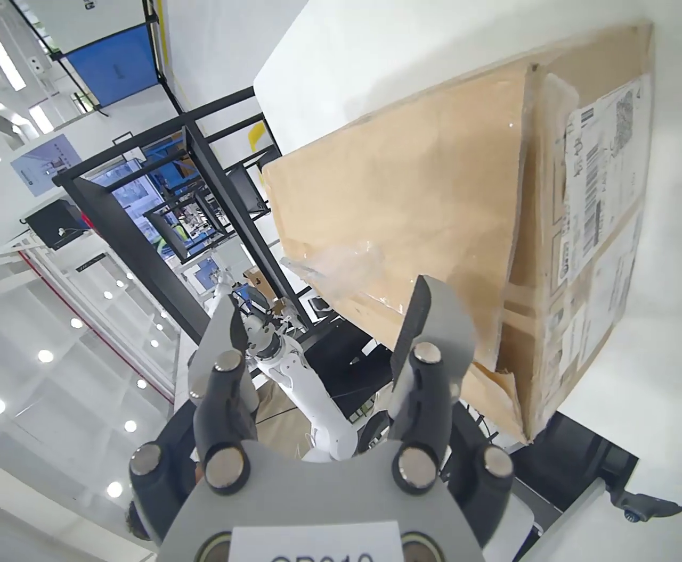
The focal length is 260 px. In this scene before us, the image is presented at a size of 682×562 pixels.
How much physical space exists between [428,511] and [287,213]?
0.940 feet

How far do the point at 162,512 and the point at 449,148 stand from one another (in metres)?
0.148

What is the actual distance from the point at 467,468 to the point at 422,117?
0.418ft

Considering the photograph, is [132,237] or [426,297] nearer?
[426,297]

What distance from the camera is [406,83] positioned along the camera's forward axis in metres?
0.258

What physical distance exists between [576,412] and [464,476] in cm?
40.6

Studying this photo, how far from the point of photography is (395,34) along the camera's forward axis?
238 mm

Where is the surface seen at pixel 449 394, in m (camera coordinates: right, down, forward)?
(0.033, 0.033, 0.072)

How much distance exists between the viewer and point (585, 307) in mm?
149

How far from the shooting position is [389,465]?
59 mm

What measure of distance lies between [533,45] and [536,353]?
0.700ft

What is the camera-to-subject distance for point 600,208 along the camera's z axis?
0.118 m

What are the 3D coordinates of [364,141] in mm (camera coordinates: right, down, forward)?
(18, -76, 141)

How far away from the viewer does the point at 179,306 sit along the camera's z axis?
765 mm

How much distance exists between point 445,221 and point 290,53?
41.9 centimetres

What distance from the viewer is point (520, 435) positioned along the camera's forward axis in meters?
0.173

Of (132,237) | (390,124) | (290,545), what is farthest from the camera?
(132,237)

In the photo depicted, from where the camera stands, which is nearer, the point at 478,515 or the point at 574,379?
the point at 478,515

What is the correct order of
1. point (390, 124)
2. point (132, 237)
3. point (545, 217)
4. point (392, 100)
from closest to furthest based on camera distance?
point (545, 217) < point (390, 124) < point (392, 100) < point (132, 237)

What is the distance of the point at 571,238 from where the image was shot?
10.9cm

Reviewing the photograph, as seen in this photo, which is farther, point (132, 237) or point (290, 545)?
point (132, 237)

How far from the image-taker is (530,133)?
79 mm

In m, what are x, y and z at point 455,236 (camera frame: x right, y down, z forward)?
(0.058, -0.020, 0.119)
